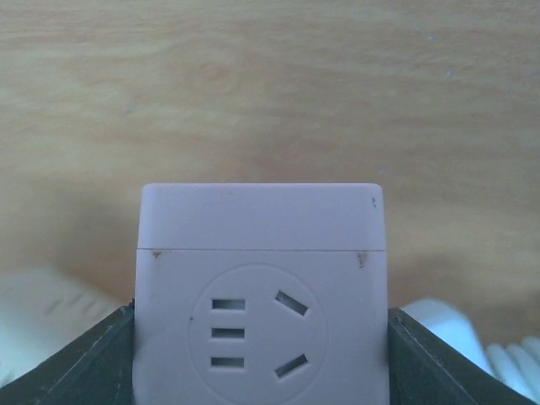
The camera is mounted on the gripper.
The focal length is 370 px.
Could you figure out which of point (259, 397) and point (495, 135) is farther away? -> Point (495, 135).
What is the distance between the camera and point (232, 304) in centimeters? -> About 8.5 cm.
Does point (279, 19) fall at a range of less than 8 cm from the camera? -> No.
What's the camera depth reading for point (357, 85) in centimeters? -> About 17.6 cm.
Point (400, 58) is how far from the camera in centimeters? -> About 17.6 cm.
